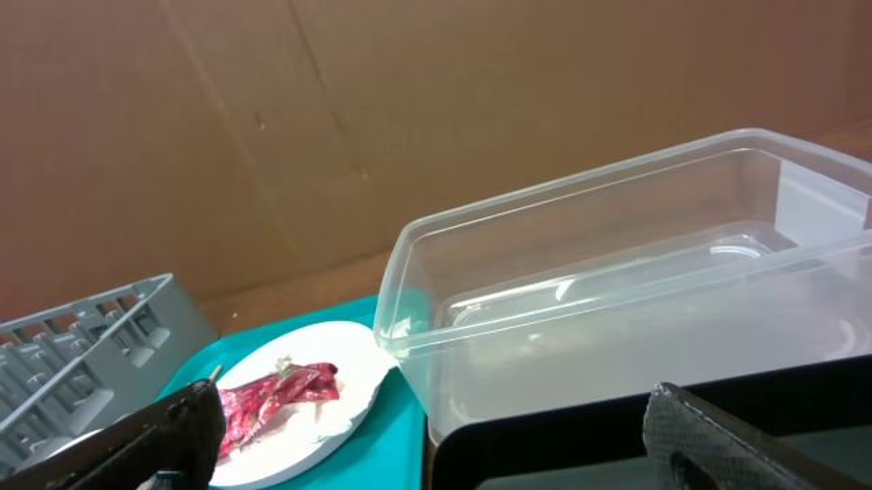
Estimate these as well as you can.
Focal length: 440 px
The separation between the fingertips and the teal tray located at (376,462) measures 261 millimeters.
The horizontal and vertical correction to target the plate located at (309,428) is 100 millimeters to the left and 214 millimeters down.
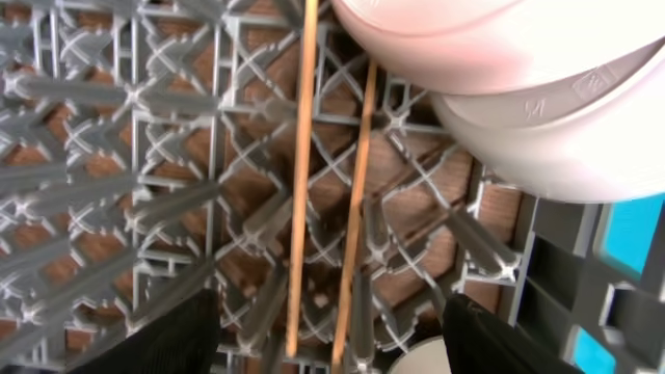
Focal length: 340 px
The separation between the fingertips and the thin wooden chopstick located at (303,135) measures 100 millimeters.
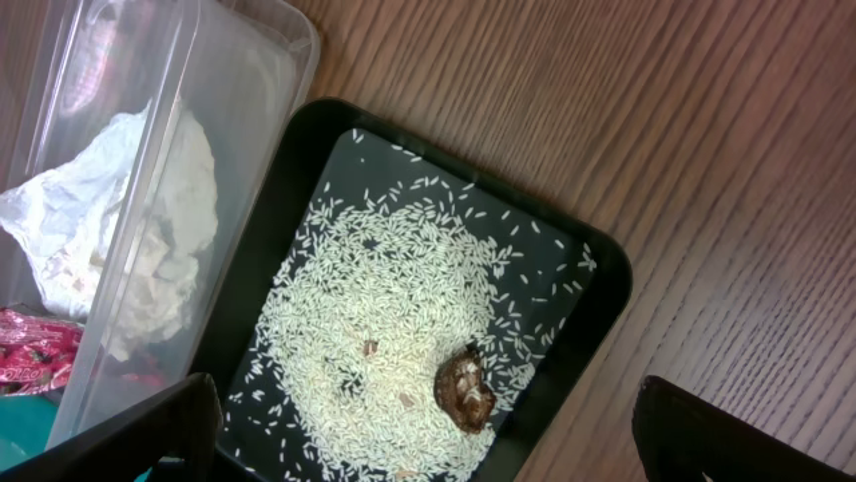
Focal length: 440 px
The separation between the fingertips and the black tray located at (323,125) measures 185 millimeters.
